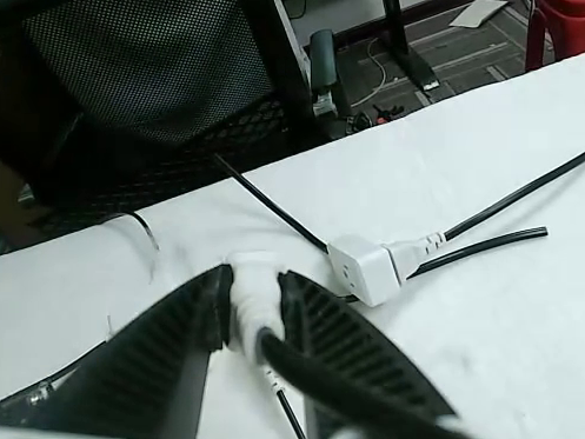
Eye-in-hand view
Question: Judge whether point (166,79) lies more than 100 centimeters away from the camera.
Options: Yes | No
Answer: No

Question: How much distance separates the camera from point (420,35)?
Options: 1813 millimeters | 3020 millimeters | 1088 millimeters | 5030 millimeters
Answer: 1813 millimeters

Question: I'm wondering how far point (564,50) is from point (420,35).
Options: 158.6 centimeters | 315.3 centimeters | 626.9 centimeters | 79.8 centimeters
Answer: 79.8 centimeters

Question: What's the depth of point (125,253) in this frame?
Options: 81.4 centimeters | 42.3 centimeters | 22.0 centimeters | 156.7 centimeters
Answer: 42.3 centimeters

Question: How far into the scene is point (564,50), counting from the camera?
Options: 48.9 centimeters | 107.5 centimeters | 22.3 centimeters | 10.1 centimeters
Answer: 107.5 centimeters

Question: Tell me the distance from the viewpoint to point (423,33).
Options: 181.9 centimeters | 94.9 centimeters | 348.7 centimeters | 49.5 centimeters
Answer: 181.9 centimeters

